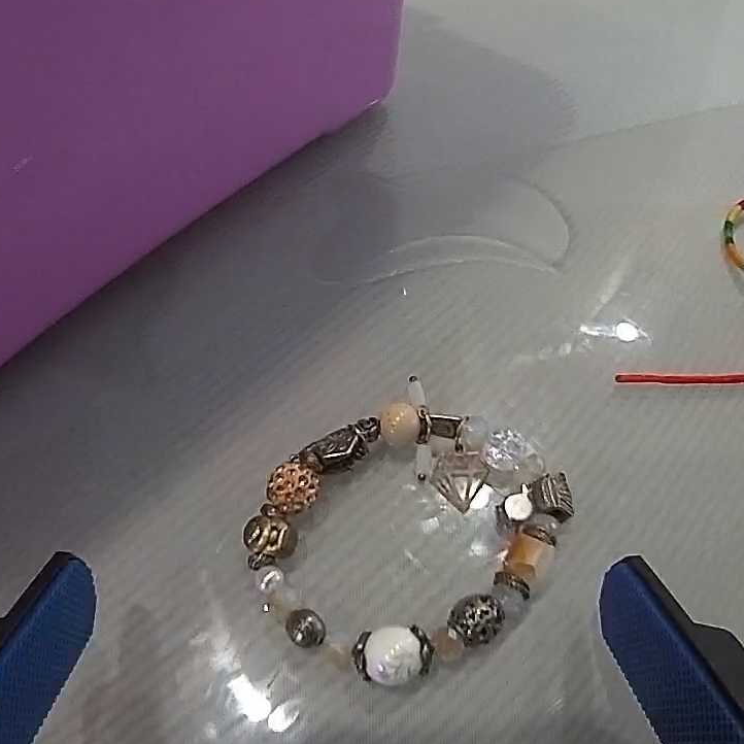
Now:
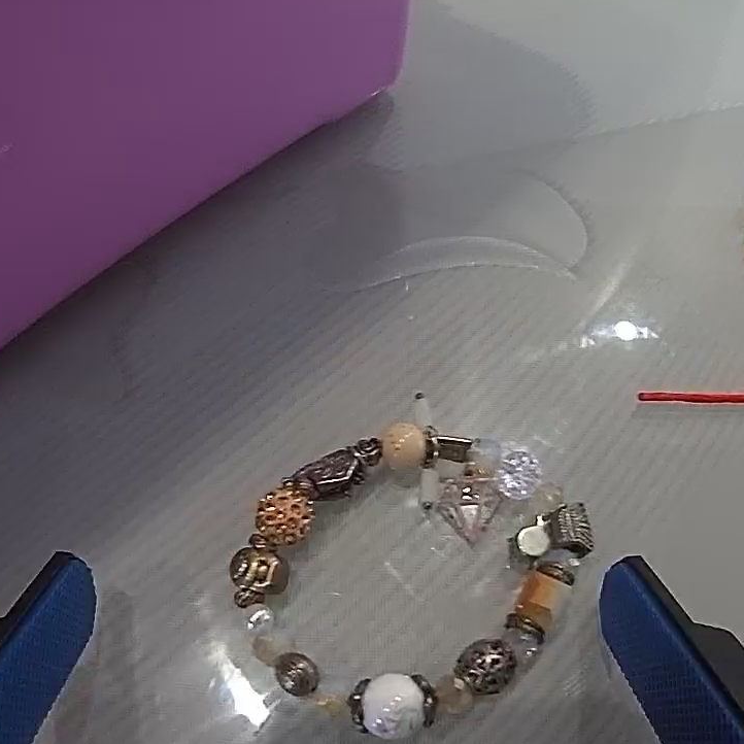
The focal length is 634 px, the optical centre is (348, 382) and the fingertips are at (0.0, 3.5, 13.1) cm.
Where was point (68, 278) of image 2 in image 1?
[93, 276]
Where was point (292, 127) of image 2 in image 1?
[293, 138]
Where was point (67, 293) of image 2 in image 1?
[92, 290]
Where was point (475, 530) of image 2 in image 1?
[465, 499]
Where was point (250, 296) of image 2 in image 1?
[260, 294]
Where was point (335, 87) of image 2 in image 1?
[331, 100]
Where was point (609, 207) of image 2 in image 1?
[591, 207]
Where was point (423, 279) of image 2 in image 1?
[417, 275]
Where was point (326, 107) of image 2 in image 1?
[324, 119]
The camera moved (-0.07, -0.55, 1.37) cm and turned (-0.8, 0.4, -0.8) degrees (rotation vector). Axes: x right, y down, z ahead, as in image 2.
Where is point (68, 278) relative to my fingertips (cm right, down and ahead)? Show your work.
Match in image 1: (93, 276)
Lens distortion: too large to triangulate
Depth ≈ 14.3 cm
Right of the camera ≈ -6.8 cm
Down from the camera ≈ -2.5 cm
Offset = (right, down, depth) - fingertips = (-6.8, -2.5, 14.3) - (0.0, 3.5, 13.1) = (-6.8, -6.0, 1.2) cm
Would the fingertips close on that exact spot? no
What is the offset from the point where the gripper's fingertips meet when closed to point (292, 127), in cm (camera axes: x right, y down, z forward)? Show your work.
Match in image 1: (293, 138)
Lens distortion: too large to triangulate
Depth ≈ 17.3 cm
Right of the camera ≈ -1.6 cm
Down from the camera ≈ -7.4 cm
Offset = (right, down, depth) - fingertips = (-1.6, -7.4, 17.3) - (0.0, 3.5, 13.1) = (-1.6, -10.9, 4.2) cm
Would the fingertips close on that exact spot? no
